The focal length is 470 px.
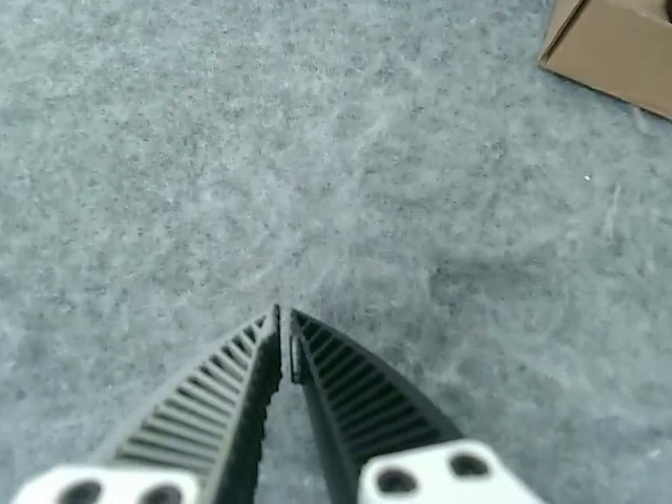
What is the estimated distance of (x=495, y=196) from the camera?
18.9cm

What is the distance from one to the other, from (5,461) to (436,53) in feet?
0.738

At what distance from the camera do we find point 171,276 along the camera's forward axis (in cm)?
17.3

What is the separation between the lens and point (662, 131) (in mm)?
204

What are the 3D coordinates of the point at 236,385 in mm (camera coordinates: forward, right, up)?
(96, -20, -26)

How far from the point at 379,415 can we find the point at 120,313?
11.7 cm

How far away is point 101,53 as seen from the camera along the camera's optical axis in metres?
0.200

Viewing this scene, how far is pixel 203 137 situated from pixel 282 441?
0.392 ft

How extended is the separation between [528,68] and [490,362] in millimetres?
131

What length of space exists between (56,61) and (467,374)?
0.680 ft

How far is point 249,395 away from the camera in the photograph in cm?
9.5

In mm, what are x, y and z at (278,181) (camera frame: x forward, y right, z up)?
(186, -22, 29)

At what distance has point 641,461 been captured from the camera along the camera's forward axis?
0.162 meters

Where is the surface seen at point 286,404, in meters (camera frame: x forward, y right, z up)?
(0.154, -0.016, -0.049)

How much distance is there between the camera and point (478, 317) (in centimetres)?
17.5

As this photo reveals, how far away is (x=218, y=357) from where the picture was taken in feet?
0.346

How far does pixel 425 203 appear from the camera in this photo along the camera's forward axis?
0.187 m

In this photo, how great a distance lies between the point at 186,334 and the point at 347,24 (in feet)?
0.490
